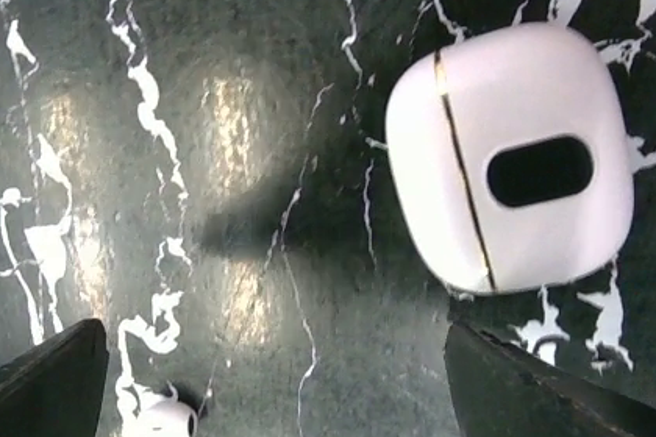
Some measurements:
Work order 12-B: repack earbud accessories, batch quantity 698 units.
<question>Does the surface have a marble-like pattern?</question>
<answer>Yes, it does.</answer>
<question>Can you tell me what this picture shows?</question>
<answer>A white rounded case with a dark oval opening rests on a dark green, white-veined marble-look surface, with two dark gripper fingers at the lower edge and a small white item partly in view at the bottom left.</answer>
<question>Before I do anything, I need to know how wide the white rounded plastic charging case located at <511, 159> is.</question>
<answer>About 0.044 m</answer>
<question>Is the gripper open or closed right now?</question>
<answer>The gripper is open, with its two fingers well apart.</answer>
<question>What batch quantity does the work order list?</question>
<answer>698 units</answer>
